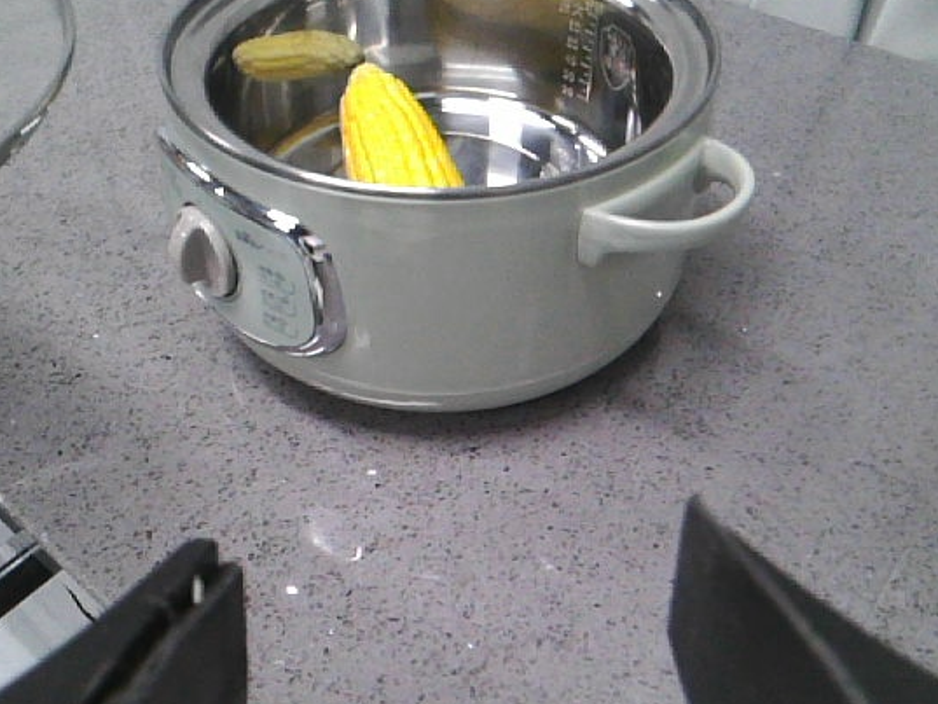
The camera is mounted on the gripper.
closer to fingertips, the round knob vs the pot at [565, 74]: the round knob
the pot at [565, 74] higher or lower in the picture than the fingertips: higher
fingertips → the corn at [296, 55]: 38.0 cm
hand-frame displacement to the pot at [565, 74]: 6.2 cm right; 5.2 cm up; 37.8 cm forward
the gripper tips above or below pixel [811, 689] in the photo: above
